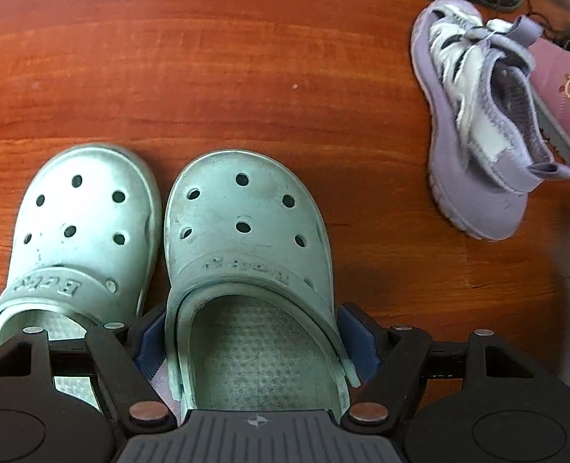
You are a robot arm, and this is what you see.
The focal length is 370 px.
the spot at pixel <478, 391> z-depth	2.6in
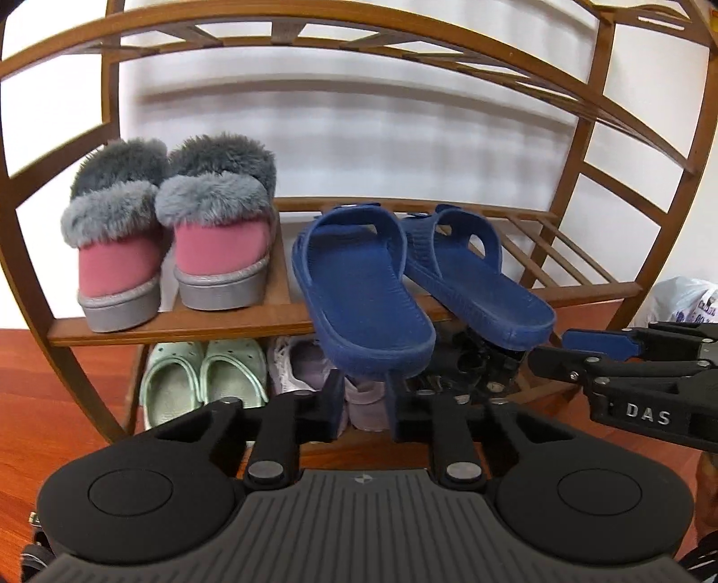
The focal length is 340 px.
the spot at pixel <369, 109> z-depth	15.4in
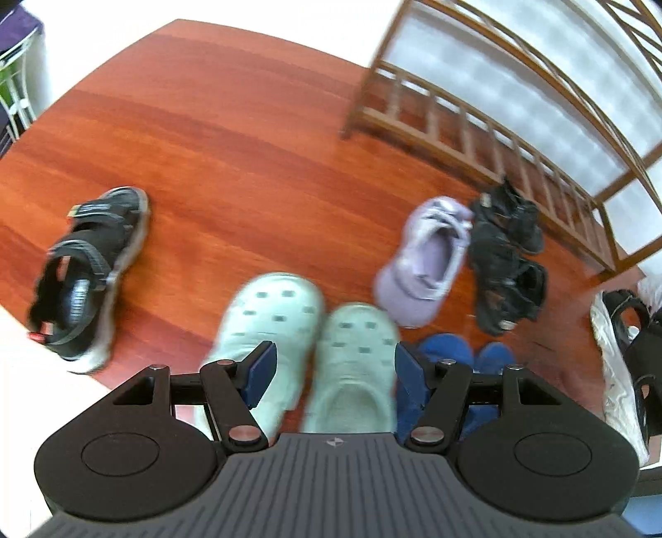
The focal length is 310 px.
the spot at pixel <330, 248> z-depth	13.9in
